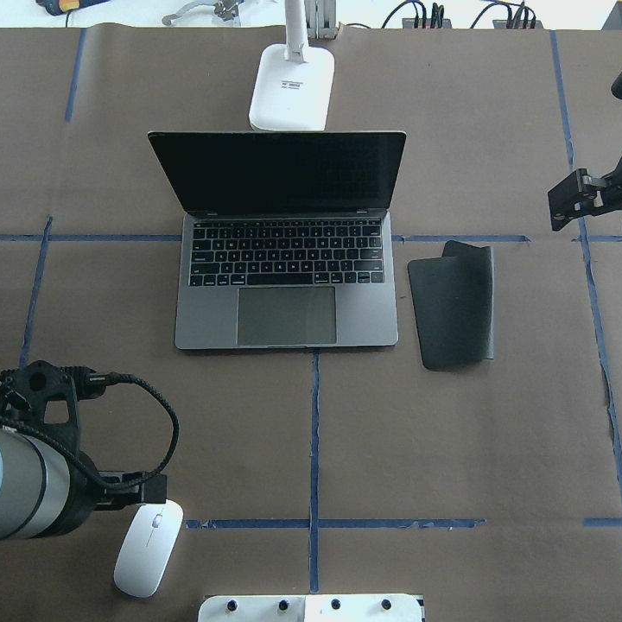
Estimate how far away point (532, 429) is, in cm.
80.0
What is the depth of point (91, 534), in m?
0.749
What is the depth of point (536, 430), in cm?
79.9
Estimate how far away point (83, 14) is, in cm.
118.0
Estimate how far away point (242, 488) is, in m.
0.767
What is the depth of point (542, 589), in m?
0.734
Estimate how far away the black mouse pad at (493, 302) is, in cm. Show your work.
Opposite edges: (493, 246), (493, 358)
Real size ≈ 16.6 cm
Size in pixels = 358 - 246 = 112 px
Focal length ≈ 600 px
Depth = focal length × real size / size in pixels = 600 × 16.6 / 112 = 88.9 cm
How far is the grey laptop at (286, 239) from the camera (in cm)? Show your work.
Opposite edges: (180, 239), (391, 239)
Real size ≈ 31.0 cm
Size in pixels = 391 - 180 = 211 px
Depth = focal length × real size / size in pixels = 600 × 31.0 / 211 = 88.2 cm
